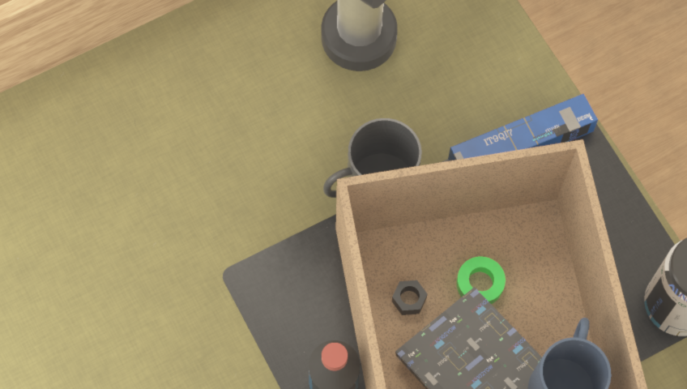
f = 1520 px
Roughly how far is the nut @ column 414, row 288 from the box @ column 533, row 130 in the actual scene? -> 0.26 m
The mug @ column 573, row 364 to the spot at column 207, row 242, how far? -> 0.49 m
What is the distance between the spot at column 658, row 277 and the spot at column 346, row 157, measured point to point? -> 0.43 m
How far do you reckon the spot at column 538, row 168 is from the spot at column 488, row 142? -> 0.12 m
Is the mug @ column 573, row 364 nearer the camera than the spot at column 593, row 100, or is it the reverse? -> The mug @ column 573, row 364
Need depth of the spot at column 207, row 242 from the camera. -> 1.95 m
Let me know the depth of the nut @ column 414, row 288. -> 1.91 m
